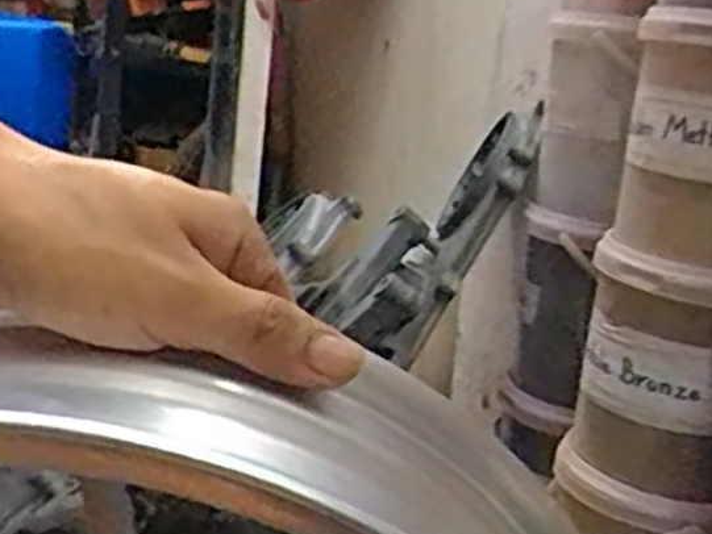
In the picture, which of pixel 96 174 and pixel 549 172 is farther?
pixel 549 172

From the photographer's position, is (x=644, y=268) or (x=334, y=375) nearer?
(x=334, y=375)

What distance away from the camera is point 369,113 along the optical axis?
172.5 cm

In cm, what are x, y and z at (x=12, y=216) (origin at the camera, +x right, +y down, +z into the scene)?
(-9.3, -1.4, 27.7)

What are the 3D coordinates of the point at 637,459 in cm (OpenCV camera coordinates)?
(20.6, 14.1, 73.8)

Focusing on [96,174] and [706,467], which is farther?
[706,467]

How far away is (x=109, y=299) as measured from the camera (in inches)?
11.12

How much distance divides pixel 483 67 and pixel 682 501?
2.136ft

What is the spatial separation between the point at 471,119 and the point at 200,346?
1010 millimetres

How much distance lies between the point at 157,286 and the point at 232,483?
65 mm

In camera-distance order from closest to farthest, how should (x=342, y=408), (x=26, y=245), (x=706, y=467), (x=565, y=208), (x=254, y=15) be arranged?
(x=26, y=245) < (x=342, y=408) < (x=706, y=467) < (x=565, y=208) < (x=254, y=15)

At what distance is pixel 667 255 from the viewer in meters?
0.73

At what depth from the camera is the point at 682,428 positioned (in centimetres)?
71.1

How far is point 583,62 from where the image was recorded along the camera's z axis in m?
0.83

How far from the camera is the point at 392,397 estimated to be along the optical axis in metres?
0.32

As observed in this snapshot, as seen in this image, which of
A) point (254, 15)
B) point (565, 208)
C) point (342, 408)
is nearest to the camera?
point (342, 408)

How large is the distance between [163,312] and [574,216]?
24.10 inches

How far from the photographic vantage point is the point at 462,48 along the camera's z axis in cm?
130.7

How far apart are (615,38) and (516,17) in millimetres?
306

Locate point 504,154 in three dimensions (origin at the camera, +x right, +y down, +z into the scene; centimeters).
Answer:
(13.8, -10.4, 93.6)

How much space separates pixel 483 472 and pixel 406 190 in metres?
1.24

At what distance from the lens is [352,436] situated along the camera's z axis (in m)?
0.30

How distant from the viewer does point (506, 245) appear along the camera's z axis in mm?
958
